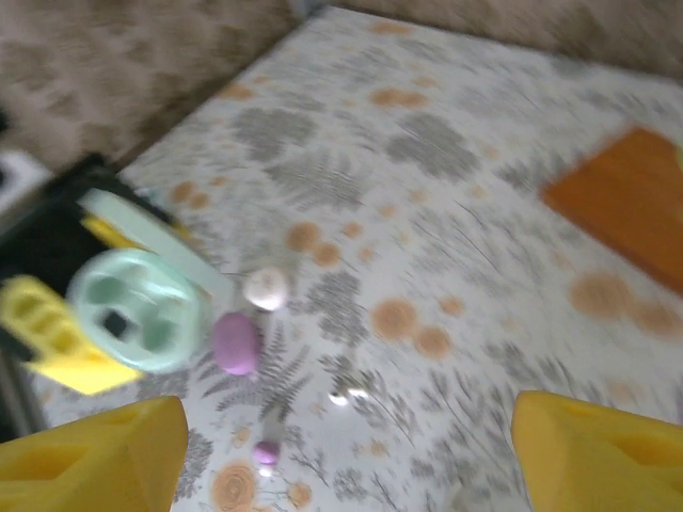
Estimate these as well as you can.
<question>depth check: the surface at <148, 352> beyond the whitish earbud at <265, 287>?</question>
<answer>no</answer>
<question>depth check: the case at <139, 309> beyond the surface at <372, 386>?</question>
<answer>no</answer>
<question>depth check: the surface at <240, 50> beyond the surface at <345, 250>?</question>
<answer>yes</answer>
<question>depth check: the purple earbud at <235, 342> beyond the surface at <18, 304>?</question>
<answer>yes</answer>
<question>depth check: the surface at <464, 349> beyond the surface at <123, 96>?</question>
<answer>no</answer>
